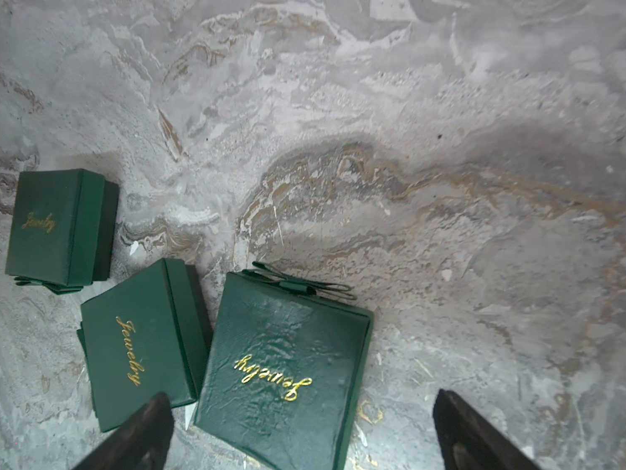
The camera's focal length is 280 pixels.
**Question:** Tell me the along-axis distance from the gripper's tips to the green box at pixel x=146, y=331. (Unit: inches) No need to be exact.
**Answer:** 3 in

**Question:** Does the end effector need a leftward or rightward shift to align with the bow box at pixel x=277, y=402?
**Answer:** left

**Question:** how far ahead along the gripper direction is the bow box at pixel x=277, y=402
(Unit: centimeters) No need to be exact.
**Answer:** 4 cm

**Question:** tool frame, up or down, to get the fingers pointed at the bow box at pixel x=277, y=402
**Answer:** down

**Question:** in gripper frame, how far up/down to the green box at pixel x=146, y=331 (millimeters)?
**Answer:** 39 mm down

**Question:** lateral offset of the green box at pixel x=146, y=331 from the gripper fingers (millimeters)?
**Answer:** 106 mm left

